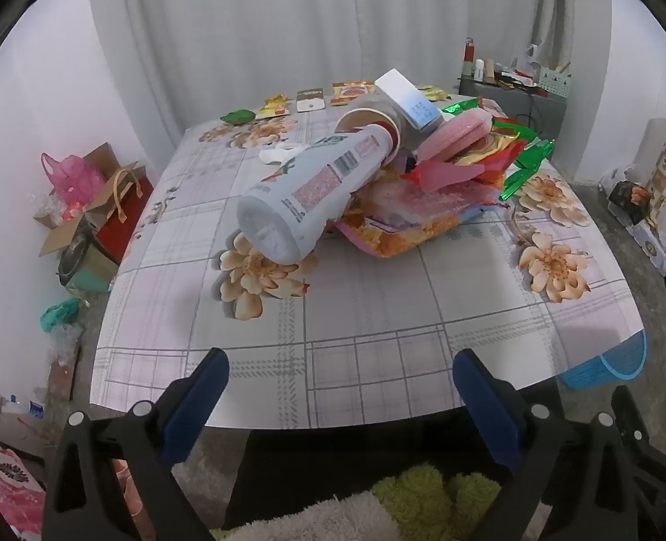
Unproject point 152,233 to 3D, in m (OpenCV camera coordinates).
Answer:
(-0.236, -0.049, 0.300)

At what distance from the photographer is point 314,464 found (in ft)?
0.499

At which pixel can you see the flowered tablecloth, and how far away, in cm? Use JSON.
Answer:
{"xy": [359, 316], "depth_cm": 19.9}

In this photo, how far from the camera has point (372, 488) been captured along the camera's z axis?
138mm

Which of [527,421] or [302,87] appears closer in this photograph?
[527,421]

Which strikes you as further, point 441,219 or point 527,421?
point 441,219

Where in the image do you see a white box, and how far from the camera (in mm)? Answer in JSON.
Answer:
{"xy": [408, 98], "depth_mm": 231}

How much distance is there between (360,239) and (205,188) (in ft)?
0.835

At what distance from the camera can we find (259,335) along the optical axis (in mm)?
200

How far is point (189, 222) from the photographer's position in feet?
0.983

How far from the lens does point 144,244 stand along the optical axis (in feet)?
0.950

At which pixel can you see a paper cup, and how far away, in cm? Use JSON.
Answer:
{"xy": [368, 120], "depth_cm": 25.7}

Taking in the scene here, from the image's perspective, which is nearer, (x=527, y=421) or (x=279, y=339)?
(x=527, y=421)

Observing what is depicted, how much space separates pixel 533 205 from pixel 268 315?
1.004 ft

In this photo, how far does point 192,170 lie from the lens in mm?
390

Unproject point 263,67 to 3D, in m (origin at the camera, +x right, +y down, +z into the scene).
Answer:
(-0.283, -0.821, 0.857)

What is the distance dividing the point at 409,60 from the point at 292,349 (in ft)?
3.764

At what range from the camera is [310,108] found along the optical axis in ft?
1.539

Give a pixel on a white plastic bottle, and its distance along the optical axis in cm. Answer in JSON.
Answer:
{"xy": [310, 192], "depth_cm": 18.4}

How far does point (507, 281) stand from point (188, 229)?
1.105 feet

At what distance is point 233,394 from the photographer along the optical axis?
6.79 inches
